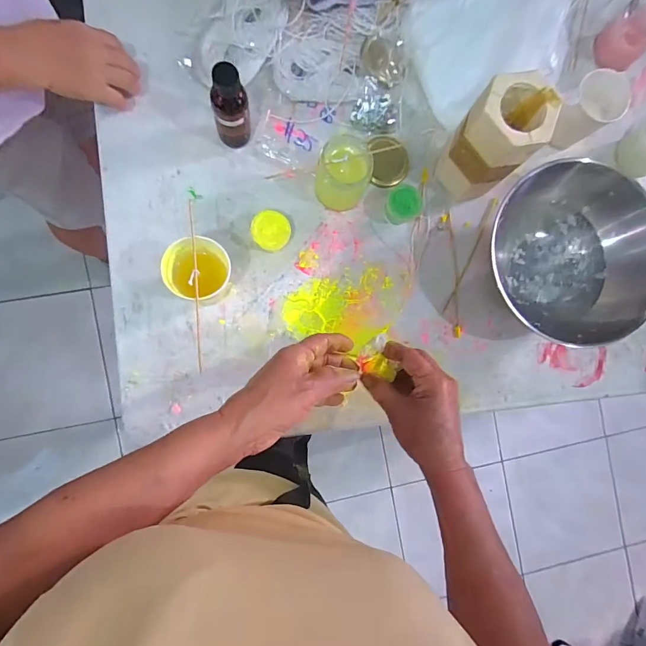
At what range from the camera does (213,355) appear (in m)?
0.512

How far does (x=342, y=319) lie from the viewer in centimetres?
54.5

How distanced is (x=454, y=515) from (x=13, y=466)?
136.2 centimetres

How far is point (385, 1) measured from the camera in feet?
1.829

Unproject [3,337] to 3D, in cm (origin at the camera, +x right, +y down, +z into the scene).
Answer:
(-93.7, 4.8, 114.5)

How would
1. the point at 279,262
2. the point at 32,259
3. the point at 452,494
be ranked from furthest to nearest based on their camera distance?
1. the point at 32,259
2. the point at 279,262
3. the point at 452,494

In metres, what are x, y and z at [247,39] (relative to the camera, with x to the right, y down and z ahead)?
(-0.098, -0.370, 0.534)

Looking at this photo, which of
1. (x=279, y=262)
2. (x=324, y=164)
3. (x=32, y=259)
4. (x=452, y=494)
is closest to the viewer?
(x=452, y=494)

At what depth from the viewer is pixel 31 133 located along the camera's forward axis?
0.558m

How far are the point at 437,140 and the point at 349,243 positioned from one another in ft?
0.665

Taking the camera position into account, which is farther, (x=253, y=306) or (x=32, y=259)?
(x=32, y=259)

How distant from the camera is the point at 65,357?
3.915 ft

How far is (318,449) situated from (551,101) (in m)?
1.108

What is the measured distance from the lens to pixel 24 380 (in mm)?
1156

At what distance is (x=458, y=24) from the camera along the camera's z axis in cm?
54.1

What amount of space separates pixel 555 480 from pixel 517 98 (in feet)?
4.436

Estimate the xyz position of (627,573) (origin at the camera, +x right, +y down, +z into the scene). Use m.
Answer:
(1.071, 0.880, 1.236)

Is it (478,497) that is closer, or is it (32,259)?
(478,497)

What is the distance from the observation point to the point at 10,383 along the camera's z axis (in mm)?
1149

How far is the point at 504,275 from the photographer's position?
53.7cm

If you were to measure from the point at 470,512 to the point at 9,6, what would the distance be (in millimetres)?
689

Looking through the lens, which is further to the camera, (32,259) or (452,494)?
(32,259)

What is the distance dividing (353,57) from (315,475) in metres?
1.135
